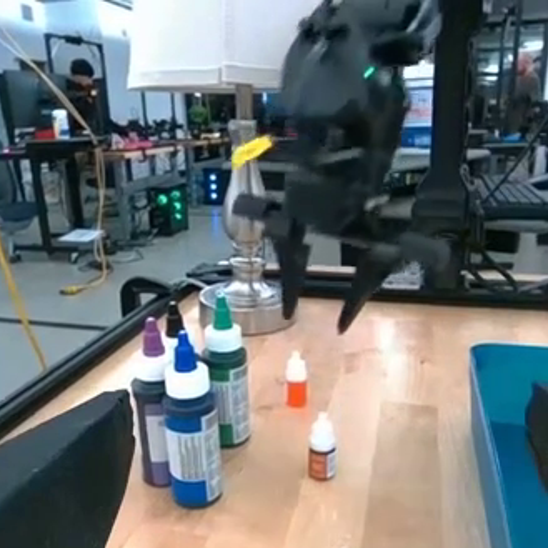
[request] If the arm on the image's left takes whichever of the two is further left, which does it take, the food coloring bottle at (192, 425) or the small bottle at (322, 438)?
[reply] the food coloring bottle
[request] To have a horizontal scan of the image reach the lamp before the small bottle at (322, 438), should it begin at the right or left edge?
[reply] left
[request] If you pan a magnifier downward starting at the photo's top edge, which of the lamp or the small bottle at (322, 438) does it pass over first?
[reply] the lamp
